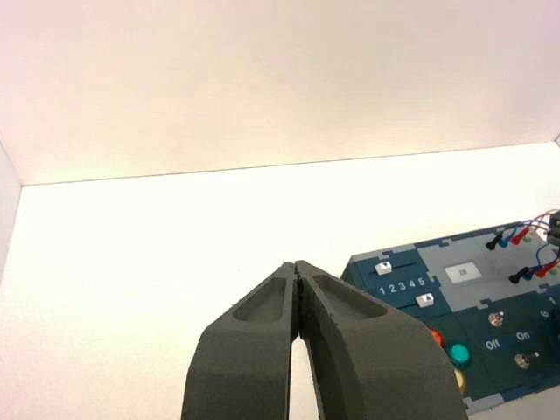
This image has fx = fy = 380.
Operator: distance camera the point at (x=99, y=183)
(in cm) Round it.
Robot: 66 cm
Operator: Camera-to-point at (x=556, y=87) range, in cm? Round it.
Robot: 75 cm
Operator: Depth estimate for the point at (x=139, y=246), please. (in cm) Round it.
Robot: 59 cm
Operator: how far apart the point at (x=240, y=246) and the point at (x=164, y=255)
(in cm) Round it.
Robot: 12 cm
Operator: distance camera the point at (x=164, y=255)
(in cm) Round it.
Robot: 59 cm
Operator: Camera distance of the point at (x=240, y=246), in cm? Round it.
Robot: 61 cm
